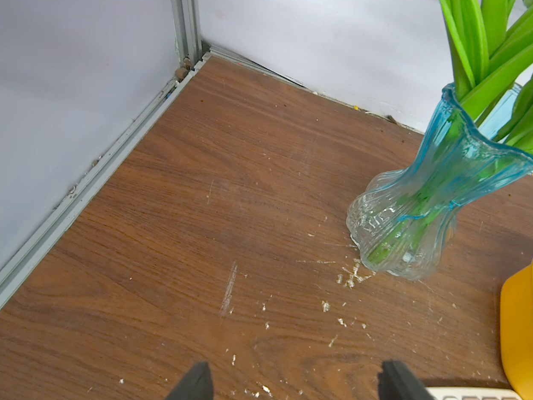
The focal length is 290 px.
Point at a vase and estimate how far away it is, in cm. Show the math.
Pixel: (402, 217)
Opposite edges: (360, 253), (511, 112)
Apparent size = sqrt((511 - 360)^2 + (253 - 112)^2) = 207 px
Physical size ≈ 18.4 cm
Distance from the camera = focal length * physical size / apparent size = 290 * 18.4 / 207 = 25.8 cm
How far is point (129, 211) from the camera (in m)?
0.323
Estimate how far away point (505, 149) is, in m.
0.182
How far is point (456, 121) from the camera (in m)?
0.192
